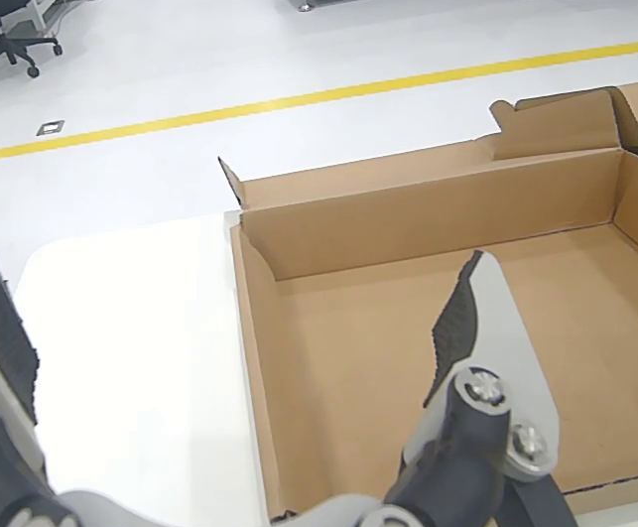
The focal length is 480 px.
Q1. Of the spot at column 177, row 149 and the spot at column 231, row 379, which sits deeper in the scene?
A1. The spot at column 177, row 149.

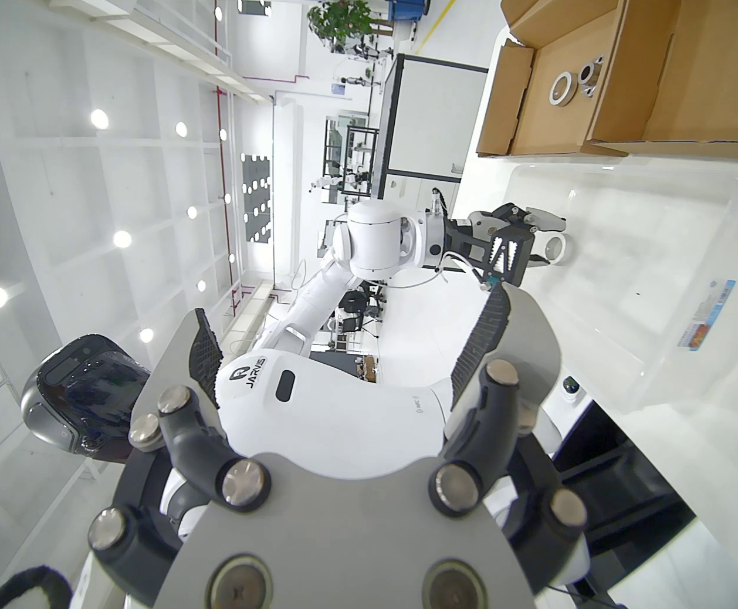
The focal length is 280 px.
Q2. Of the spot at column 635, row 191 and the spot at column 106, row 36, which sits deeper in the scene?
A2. The spot at column 106, row 36.

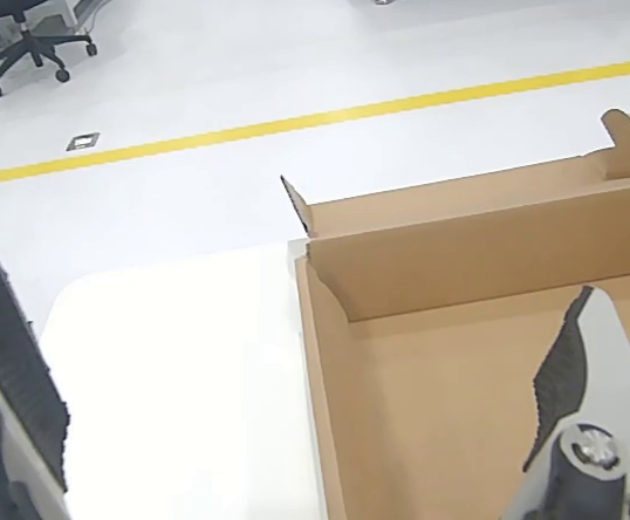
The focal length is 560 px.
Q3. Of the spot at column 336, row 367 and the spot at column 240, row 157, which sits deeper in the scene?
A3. The spot at column 240, row 157.

